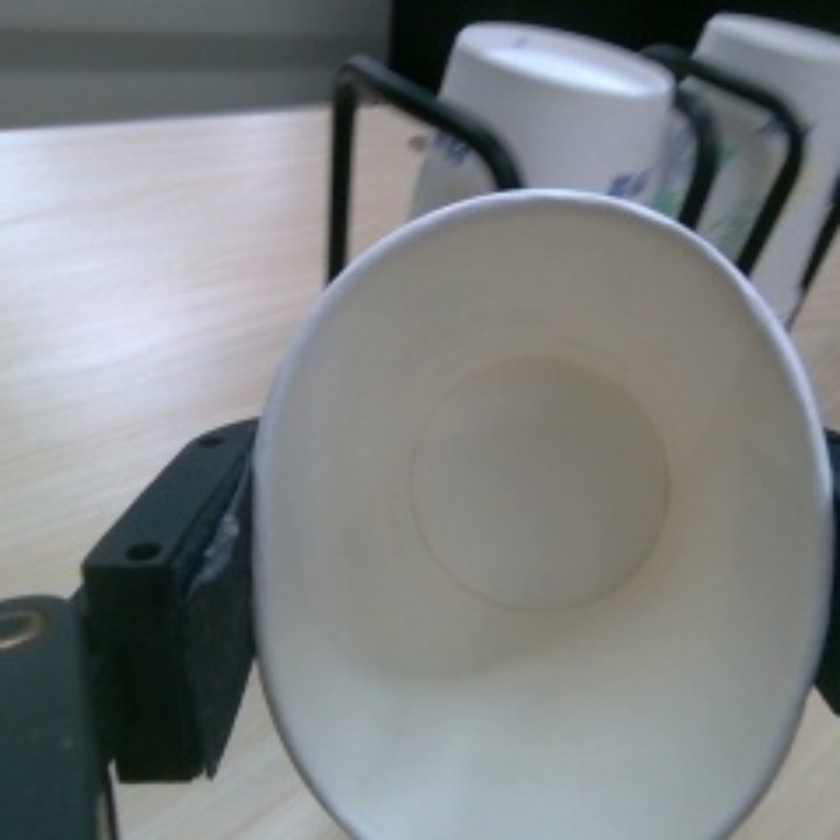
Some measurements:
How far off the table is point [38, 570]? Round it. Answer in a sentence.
It's 0 centimetres up.
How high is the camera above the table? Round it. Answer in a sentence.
The camera is at 17 centimetres.
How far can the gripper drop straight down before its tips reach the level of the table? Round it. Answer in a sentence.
I'd estimate 10 centimetres.
